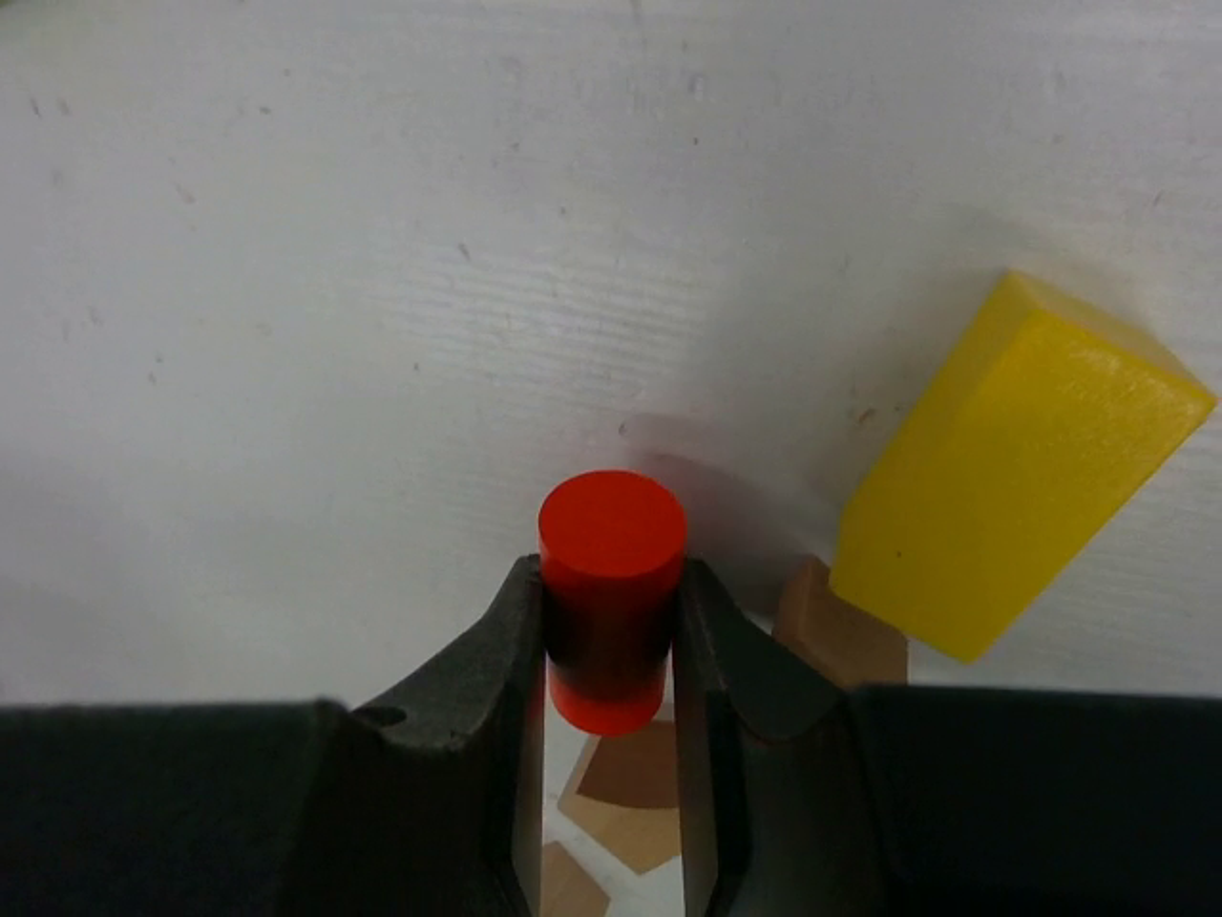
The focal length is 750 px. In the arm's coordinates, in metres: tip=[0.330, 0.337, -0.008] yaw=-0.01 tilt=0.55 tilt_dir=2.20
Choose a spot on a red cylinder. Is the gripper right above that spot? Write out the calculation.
Red cylinder: at (611, 532)
Where the gripper would land: (619, 560)
Error right in the picture ≈ 0.007 m
Error up in the picture ≈ 0.019 m
Picture right, in the arm's axes = (cos(yaw), sin(yaw)) = (cos(-0.01), sin(-0.01)) = (1.000, -0.010)
Picture up, in the arm's axes = (-sin(yaw), cos(yaw)) = (0.010, 1.000)
Move = error right × picture right + error up × picture up = 0.007 × (1.000, -0.010) + 0.019 × (0.010, 1.000) = (0.007, 0.019) m
Goal = tip + move = (0.330, 0.337) + (0.007, 0.019) = (0.337, 0.356) m
Length of the move = √(0.007² + 0.019²) = 0.02025 m
Lined up (within 0.02 m)? 0.02025 ≥ 0.02, so no
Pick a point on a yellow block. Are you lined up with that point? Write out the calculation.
Yellow block: at (1012, 469)
Where the gripper would land: (619, 560)
Error right in the picture ≈ 0.063 m
Error up in the picture ≈ 0.039 m
Picture right, in the arm's axes = (cos(yaw), sin(yaw)) = (cos(-0.01), sin(-0.01)) = (1.000, -0.010)
Picture up, in the arm's axes = (-sin(yaw), cos(yaw)) = (0.010, 1.000)
Move = error right × picture right + error up × picture up = 0.063 × (1.000, -0.010) + 0.039 × (0.010, 1.000) = (0.063, 0.038) m
Goal = tip + move = (0.330, 0.337) + (0.063, 0.038) = (0.393, 0.375) m
Length of the move = √(0.063² + 0.038²) = 0.074 m
Lined up (within 0.02 m)? 0.074 ≥ 0.02, so no
